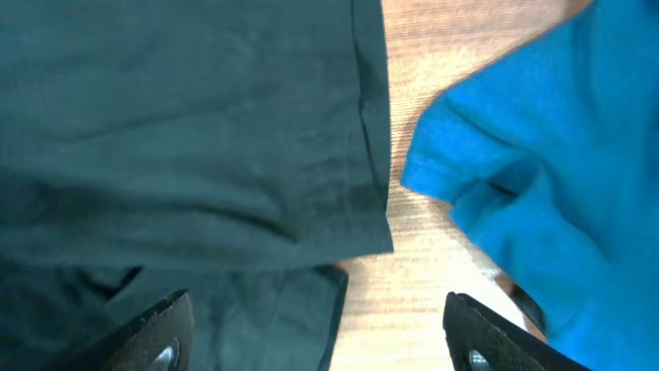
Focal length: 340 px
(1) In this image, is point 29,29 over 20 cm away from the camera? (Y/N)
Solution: Y
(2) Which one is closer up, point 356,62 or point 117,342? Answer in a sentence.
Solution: Point 117,342 is nearer the lens.
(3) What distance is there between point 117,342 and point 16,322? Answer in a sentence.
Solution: I get 30.2 cm.
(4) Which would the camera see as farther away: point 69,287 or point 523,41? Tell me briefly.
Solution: point 69,287
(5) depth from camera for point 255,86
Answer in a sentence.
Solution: That's 23.8 cm.
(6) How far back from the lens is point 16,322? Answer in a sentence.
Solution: It's 26.6 cm away.
